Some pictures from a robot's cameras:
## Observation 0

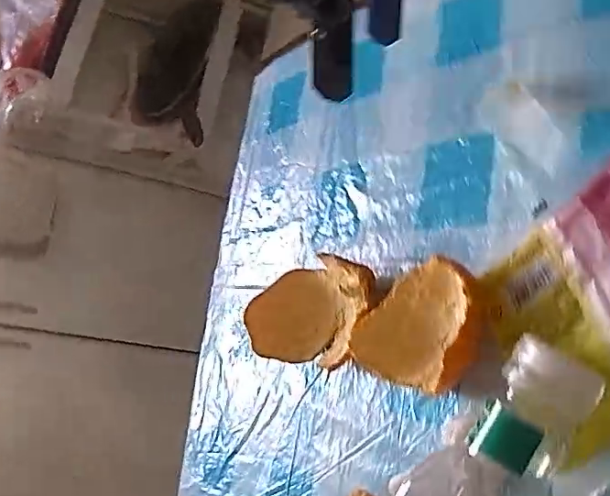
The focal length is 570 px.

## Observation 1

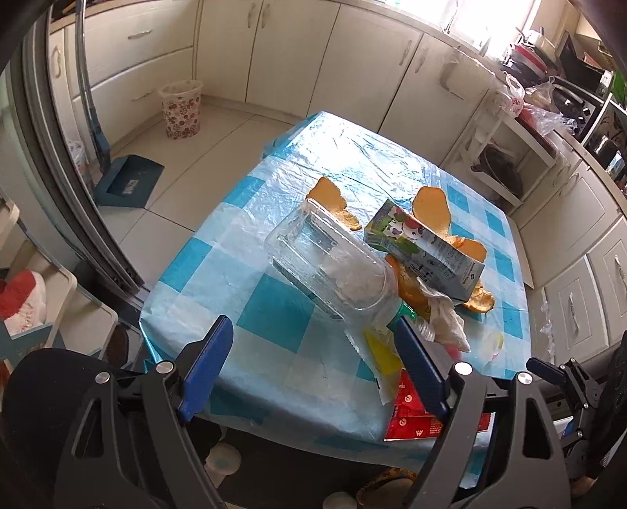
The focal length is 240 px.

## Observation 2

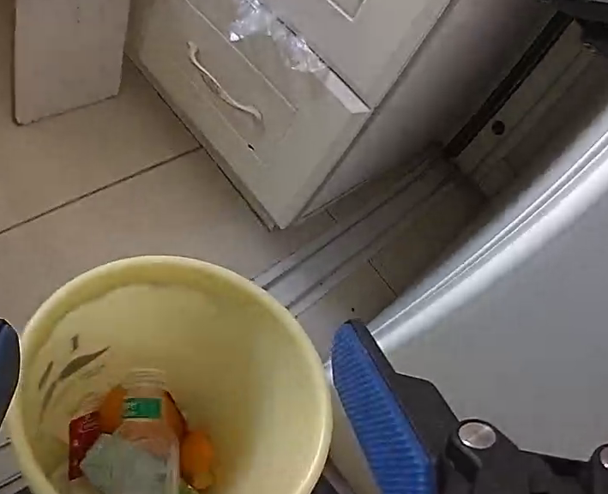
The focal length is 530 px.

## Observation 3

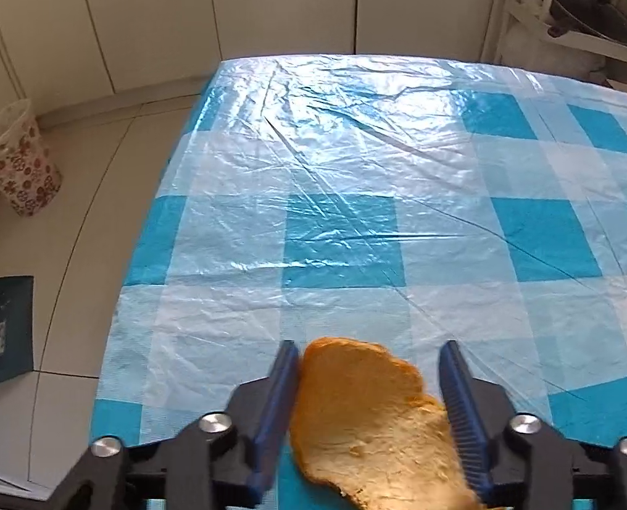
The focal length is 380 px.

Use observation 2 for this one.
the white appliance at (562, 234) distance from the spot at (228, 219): 530 millimetres.
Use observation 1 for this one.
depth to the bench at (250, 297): 205 millimetres.
